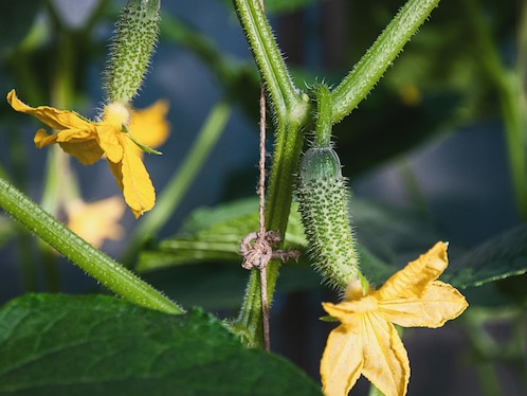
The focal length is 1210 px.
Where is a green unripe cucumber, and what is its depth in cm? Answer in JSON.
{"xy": [327, 216], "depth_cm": 31.8}
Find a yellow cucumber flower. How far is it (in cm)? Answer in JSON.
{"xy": [379, 330], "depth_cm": 31.7}
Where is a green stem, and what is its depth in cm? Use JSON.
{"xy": [271, 223], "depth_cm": 33.5}
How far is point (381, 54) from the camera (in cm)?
33.5
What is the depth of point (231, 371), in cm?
28.1
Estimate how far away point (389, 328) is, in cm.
31.6
